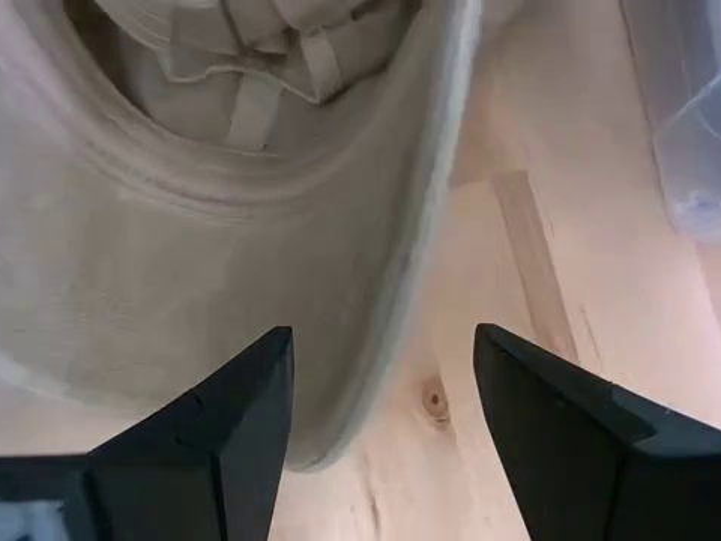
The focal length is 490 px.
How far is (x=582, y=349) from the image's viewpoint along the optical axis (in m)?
0.160

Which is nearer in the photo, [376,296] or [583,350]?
[376,296]

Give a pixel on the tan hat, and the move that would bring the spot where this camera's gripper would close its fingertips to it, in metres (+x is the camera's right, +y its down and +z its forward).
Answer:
[140, 239], offset (-0.083, -0.029, 0.055)

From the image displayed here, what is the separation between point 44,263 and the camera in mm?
157

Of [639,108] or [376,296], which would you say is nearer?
[376,296]

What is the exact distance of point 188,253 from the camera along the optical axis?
165 millimetres

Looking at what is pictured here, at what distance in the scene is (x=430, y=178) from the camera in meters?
0.107

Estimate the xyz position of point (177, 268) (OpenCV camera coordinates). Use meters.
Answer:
(-0.062, -0.001, 0.165)

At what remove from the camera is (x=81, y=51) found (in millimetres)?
158

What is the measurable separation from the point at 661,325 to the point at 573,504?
11.1 centimetres

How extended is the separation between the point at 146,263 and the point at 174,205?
22 millimetres

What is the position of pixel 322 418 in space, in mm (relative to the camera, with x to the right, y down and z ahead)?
(-10, 39, 129)

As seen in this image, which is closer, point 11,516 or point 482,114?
point 11,516

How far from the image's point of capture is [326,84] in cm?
16.2

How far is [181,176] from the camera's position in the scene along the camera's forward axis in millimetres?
165

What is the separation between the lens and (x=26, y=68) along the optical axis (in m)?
0.147

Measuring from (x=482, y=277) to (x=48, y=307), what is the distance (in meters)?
0.145

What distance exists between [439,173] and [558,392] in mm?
54
